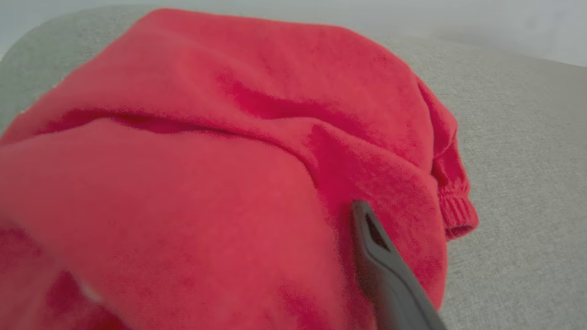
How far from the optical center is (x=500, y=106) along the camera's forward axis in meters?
0.194

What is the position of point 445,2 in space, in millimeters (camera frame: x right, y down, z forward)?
(241, -259, 466)

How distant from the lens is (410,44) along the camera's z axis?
22.7 centimetres

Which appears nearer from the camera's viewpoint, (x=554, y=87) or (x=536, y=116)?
(x=536, y=116)

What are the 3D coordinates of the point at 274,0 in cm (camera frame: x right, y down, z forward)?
(-2.6, -22.8, 42.6)

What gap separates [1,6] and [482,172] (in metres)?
0.544

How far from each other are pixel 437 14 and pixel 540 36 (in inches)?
9.72

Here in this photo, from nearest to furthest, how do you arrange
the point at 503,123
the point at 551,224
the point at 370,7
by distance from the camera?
the point at 551,224, the point at 503,123, the point at 370,7

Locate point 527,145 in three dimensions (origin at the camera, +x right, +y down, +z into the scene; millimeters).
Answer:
(148, -13, 176)

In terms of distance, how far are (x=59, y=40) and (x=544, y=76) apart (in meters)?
0.351

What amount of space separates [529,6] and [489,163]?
516 millimetres

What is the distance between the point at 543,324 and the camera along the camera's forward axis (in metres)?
0.120

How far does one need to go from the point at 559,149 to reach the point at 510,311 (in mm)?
125

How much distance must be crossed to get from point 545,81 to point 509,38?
401mm

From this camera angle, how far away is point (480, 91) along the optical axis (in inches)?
7.80

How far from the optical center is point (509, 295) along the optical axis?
12.4 centimetres

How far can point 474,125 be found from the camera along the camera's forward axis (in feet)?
0.574

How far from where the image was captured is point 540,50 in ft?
1.870

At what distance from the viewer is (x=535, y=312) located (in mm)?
122

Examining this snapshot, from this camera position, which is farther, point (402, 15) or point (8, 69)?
point (402, 15)

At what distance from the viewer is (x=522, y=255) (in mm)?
135

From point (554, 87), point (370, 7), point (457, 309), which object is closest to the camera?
point (457, 309)

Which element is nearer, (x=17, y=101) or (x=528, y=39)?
(x=17, y=101)
